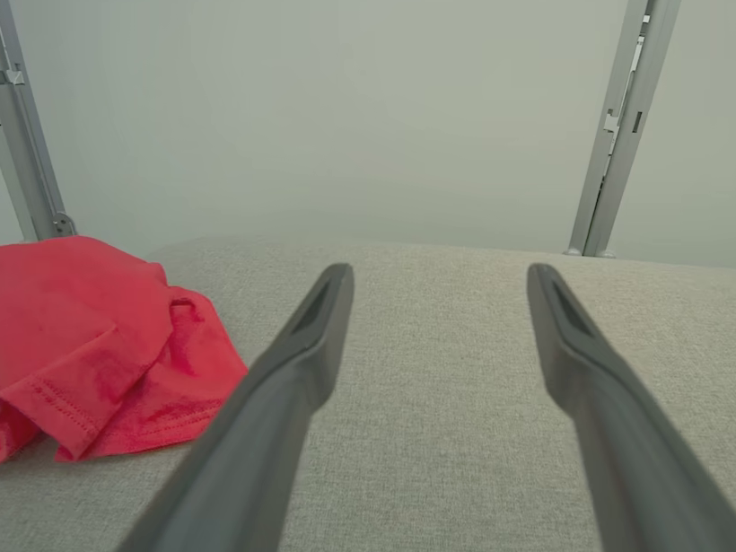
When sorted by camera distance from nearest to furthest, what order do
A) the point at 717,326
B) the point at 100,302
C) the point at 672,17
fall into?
1. the point at 100,302
2. the point at 717,326
3. the point at 672,17

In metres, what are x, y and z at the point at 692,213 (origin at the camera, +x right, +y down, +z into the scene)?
(0.593, -0.114, 0.727)

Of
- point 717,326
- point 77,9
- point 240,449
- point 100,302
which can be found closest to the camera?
point 240,449

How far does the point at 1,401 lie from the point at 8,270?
144mm

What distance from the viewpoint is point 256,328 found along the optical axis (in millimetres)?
375

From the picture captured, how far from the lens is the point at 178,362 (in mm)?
318

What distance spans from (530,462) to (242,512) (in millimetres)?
242

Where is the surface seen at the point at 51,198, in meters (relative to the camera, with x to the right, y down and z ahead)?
(-0.603, -0.149, 0.888)

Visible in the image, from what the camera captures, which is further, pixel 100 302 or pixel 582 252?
pixel 582 252

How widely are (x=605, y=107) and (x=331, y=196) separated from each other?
498 millimetres

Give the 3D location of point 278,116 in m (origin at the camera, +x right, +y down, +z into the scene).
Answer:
(-0.151, -0.274, 0.753)

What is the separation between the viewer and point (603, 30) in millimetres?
615

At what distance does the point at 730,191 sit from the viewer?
694 mm

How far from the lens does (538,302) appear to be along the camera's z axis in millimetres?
95

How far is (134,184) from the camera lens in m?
0.855

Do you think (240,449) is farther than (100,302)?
No

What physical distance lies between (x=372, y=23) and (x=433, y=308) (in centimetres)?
50.3

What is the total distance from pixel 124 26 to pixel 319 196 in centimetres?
40.4

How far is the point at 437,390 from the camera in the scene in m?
0.308

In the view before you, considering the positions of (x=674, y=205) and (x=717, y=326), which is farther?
(x=674, y=205)

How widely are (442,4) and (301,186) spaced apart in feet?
1.261

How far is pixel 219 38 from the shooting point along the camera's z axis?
0.702 meters

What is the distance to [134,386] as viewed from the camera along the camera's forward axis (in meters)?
0.292
